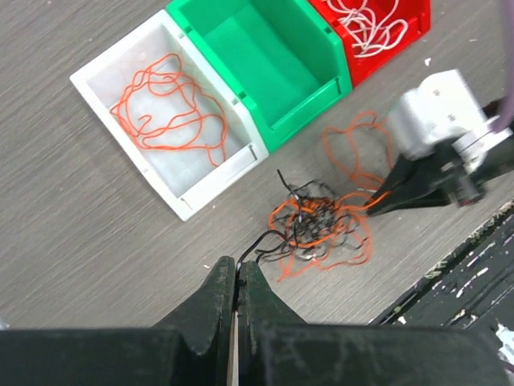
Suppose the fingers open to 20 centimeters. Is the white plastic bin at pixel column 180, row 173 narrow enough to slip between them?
yep
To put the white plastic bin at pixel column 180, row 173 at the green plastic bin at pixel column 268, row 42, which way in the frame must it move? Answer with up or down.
up
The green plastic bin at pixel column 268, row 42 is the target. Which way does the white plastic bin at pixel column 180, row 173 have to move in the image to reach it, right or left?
right
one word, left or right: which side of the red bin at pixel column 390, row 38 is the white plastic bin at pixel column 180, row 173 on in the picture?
left
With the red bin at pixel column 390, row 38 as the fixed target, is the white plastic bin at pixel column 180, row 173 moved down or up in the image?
up
